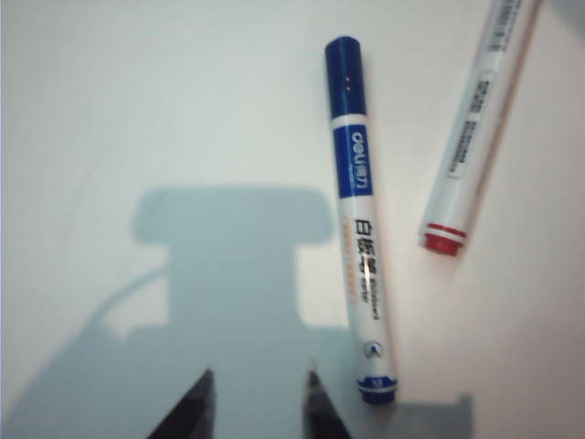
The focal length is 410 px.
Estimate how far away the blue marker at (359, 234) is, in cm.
16.0
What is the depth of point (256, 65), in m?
0.184
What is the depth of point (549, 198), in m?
0.171
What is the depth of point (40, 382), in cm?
18.0
